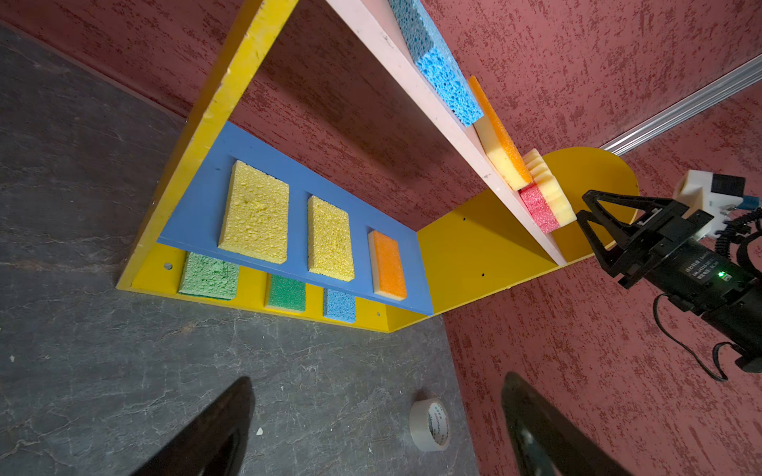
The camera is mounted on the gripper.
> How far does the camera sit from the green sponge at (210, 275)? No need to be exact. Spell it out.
Thirty-nine centimetres
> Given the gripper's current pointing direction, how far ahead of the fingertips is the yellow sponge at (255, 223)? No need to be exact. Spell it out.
Twenty-four centimetres
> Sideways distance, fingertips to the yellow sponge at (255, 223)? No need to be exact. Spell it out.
Left fifteen centimetres
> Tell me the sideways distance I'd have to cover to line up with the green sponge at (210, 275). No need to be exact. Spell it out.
Left twenty-four centimetres
